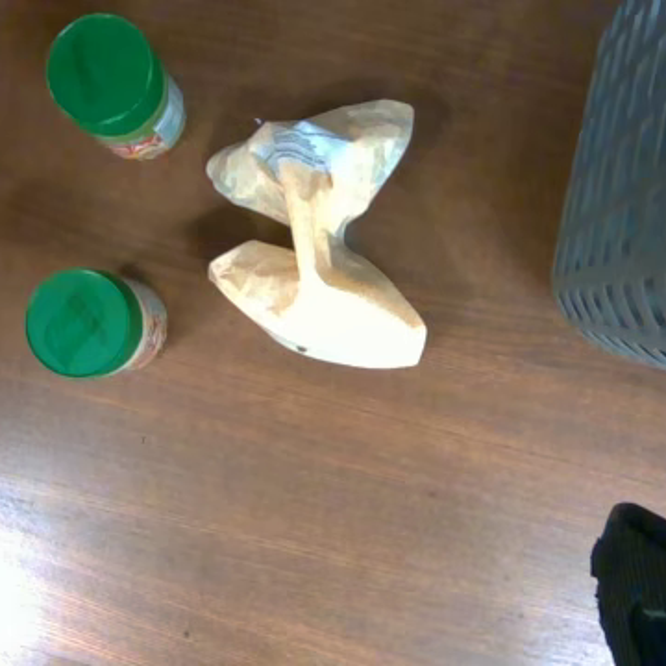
the green lid at 84,308 aperture needed (mm): 68
Distance (the cream paper bag at 306,174, the green lid at 84,308) (mm): 155
camera depth of the container at 646,250 (mm): 228
